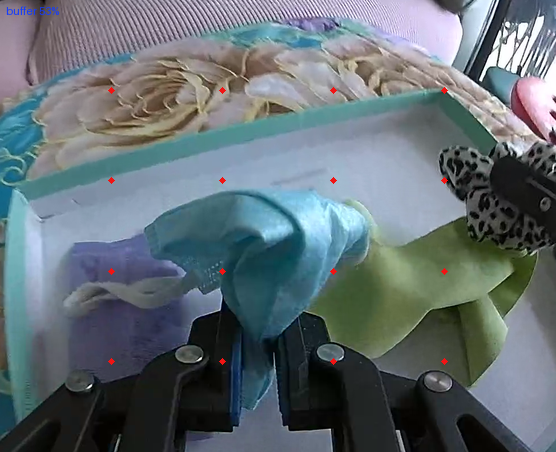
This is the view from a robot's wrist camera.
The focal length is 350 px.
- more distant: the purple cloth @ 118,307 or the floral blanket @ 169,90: the floral blanket
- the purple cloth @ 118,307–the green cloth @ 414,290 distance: 12.6 centimetres
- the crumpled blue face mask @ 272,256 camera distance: 8.6 centimetres
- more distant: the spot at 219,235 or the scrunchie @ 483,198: the scrunchie @ 483,198
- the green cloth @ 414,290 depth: 13.4 centimetres
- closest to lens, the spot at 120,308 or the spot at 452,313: the spot at 120,308
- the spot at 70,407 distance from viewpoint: 5.7 centimetres
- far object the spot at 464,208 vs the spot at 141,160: the spot at 464,208
